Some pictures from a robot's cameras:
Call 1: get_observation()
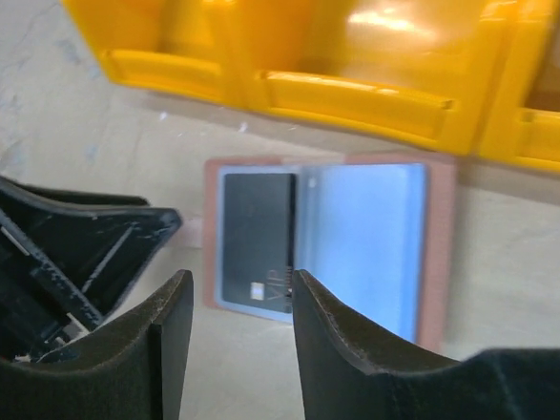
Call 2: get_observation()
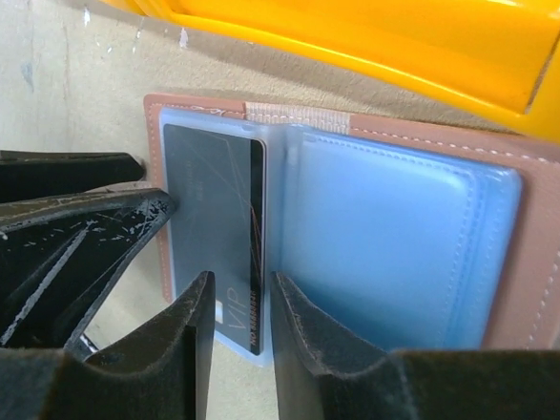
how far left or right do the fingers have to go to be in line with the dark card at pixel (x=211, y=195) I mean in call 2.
left by 1.2cm
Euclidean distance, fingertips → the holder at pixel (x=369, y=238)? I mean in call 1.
10.7cm
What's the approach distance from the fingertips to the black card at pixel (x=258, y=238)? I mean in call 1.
8.2cm
